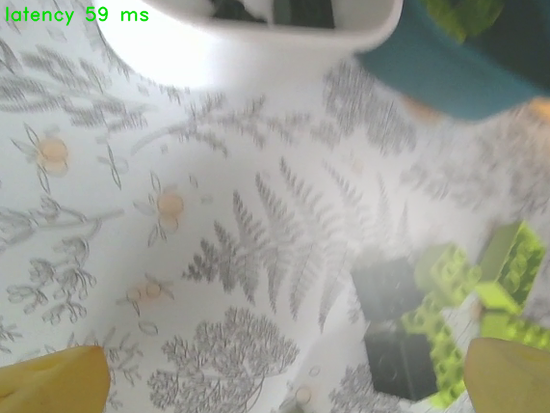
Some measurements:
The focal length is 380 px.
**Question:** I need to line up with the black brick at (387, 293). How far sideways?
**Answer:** 0.059 m to the right

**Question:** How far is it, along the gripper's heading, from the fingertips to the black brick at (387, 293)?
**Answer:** around 0.104 m

